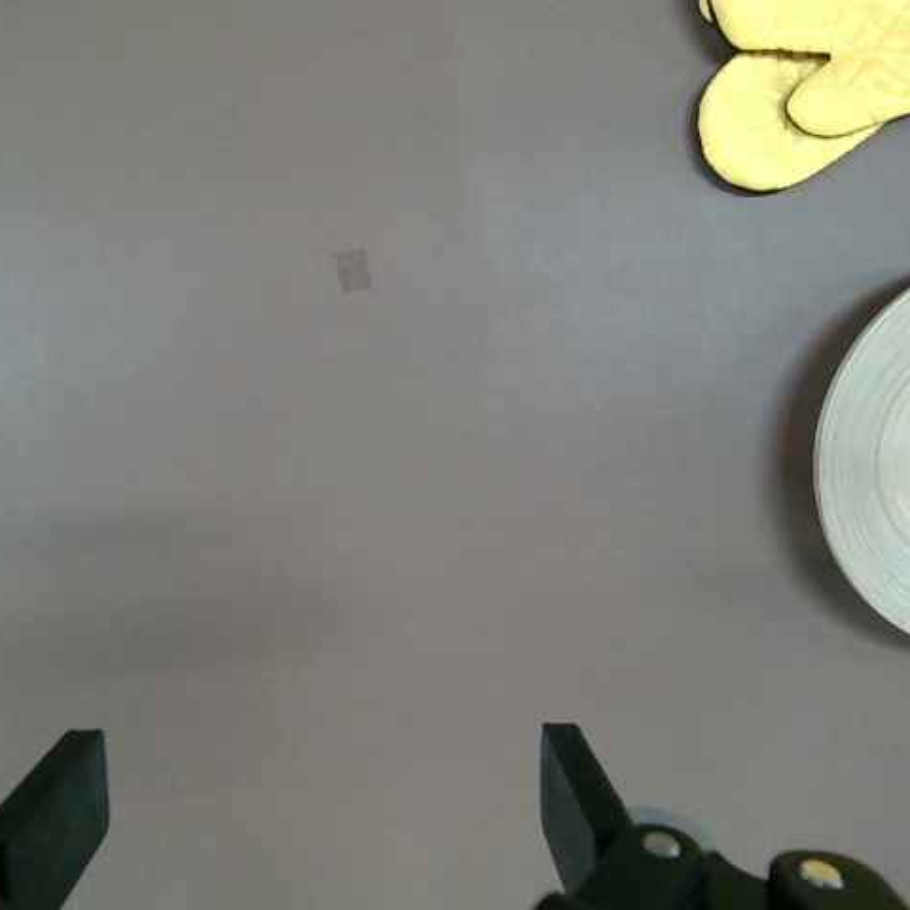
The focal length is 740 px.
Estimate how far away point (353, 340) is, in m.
0.560
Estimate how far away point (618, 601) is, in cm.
57.6
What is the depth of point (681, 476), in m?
0.564
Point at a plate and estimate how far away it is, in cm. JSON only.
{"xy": [895, 425], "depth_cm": 52.9}
